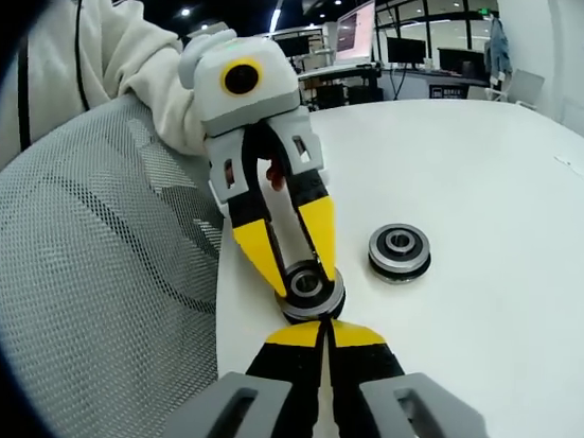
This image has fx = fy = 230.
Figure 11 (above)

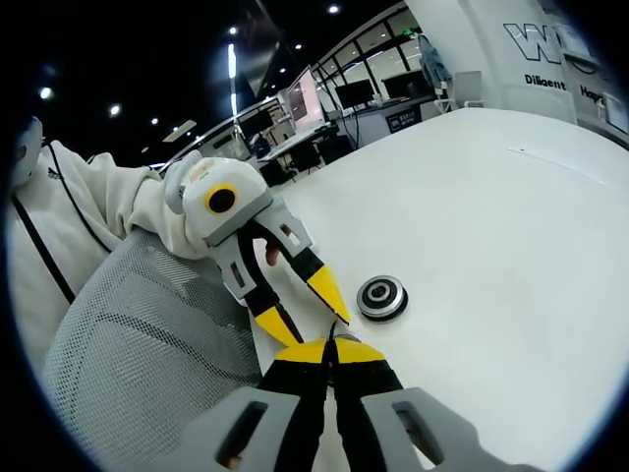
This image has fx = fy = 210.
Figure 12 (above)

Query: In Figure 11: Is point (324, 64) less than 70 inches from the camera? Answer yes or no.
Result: no
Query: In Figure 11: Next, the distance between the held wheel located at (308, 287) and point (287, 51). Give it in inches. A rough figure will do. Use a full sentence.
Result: Point (287, 51) lies at a distance from the held wheel located at (308, 287) of about 149 inches.
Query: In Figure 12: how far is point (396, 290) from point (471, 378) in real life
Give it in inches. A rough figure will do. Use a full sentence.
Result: The distance separating point (471, 378) and point (396, 290) is roughly 4 inches.
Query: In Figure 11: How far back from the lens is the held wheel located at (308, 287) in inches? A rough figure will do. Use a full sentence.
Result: The held wheel located at (308, 287) sits 5 inches from the camera.
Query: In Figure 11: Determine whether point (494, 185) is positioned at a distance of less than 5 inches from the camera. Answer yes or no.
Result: no
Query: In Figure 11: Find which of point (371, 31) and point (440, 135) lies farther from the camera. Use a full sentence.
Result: In terms of distance to the camera, between point (371, 31) and point (440, 135) the larger belongs to point (371, 31).
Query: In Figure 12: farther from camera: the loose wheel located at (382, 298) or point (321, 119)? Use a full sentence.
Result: Given the loose wheel located at (382, 298) and point (321, 119), the farther one from the lens is point (321, 119).
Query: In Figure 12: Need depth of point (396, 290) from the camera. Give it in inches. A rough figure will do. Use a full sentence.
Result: Measured from the camera, point (396, 290) is 7 inches away.
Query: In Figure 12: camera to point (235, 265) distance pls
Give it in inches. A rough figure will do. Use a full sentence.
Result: The camera depth at point (235, 265) is 7 inches.
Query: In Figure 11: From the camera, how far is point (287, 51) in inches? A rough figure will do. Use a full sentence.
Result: The camera's distance to point (287, 51) comes out to 111 inches.
